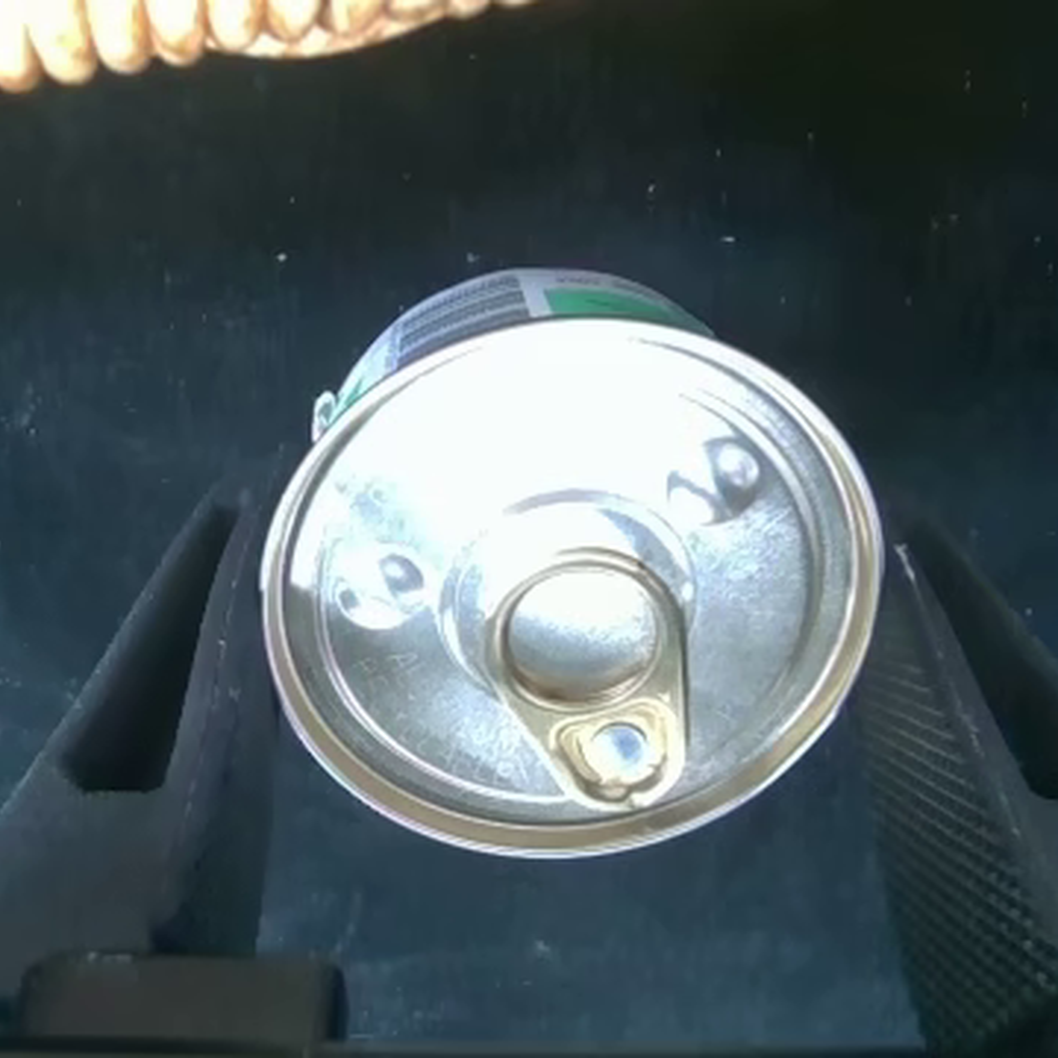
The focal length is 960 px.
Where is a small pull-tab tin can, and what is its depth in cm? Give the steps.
Location: (571, 562)
Endpoints: (395, 818), (725, 347)
Apparent size = sqrt((725 - 395)^2 + (818 - 347)^2) = 575 px
Physical size ≈ 6.7 cm
Distance from the camera = focal length * physical size / apparent size = 960 * 6.7 / 575 = 11.2 cm
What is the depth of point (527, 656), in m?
0.107
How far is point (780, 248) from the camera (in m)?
0.117
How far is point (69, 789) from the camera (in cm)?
8.4
